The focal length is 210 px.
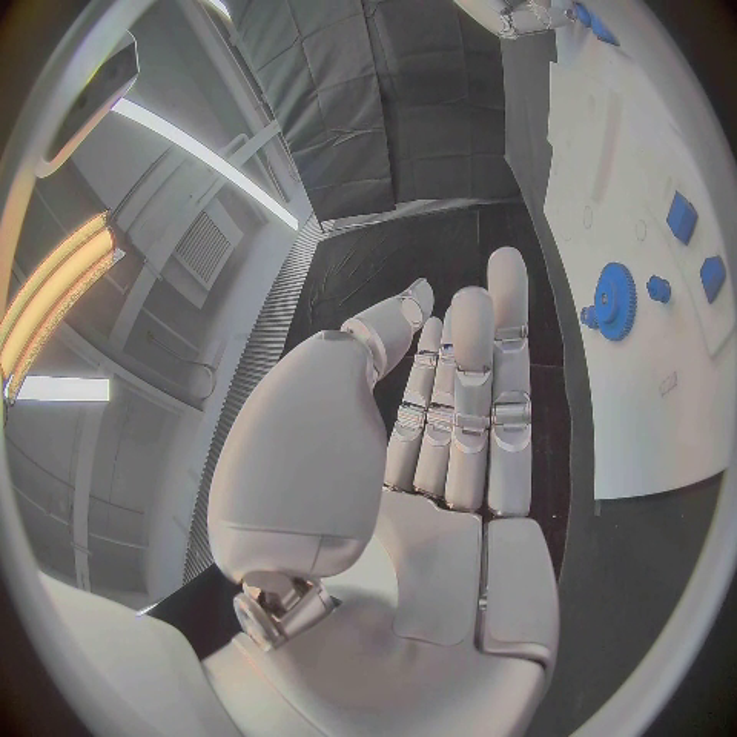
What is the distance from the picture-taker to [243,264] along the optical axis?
4.929 feet

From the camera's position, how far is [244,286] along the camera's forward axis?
1488mm

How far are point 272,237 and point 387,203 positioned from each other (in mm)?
1233

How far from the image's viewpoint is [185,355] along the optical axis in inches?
42.77

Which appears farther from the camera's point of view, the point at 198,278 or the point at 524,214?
the point at 198,278

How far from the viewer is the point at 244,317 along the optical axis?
1454 mm

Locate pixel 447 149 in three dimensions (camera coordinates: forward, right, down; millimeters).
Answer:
(858, 410, -970)

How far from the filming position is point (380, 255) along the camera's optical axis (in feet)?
3.727

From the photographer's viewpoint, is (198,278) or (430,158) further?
(198,278)

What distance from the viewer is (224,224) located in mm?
1391

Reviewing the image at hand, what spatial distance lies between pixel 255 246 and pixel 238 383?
1.088 meters

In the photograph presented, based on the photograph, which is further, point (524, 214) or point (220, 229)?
point (220, 229)

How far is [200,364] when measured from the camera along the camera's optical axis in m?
1.178

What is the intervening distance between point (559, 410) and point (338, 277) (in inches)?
48.69

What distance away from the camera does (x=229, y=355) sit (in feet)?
4.369

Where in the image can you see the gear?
[614,290]

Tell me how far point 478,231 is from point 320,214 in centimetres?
106.0

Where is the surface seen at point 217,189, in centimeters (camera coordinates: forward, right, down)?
(121.2, -131.1, -122.2)
